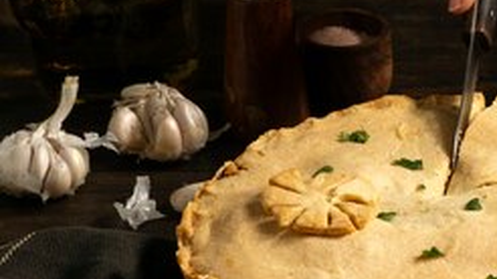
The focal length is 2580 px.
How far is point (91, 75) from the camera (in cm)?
178.2
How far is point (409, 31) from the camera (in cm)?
190.8
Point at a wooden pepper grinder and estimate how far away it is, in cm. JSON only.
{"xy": [261, 41], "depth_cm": 170.9}
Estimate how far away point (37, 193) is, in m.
1.664
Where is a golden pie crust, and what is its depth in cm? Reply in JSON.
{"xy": [417, 237], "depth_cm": 149.2}
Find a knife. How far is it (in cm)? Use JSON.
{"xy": [479, 43], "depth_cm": 163.7}
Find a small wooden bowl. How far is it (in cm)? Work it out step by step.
Location: (344, 57)
Edge pixels: (332, 112), (354, 9)
Size in pixels = √((354 − 332)² + (112 − 9)²) = 105 px
Physical size ≈ 7.1 cm
Depth = focal length × physical size ÷ size in pixels = 2580 × 7.1 ÷ 105 = 174.5 cm
